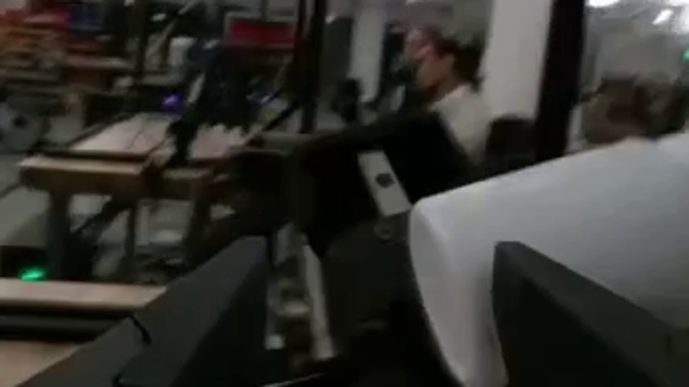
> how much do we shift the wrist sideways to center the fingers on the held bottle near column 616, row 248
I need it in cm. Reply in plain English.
Around 4.5 centimeters right.
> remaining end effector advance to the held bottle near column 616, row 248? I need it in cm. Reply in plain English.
Approx. 1.5 centimeters.
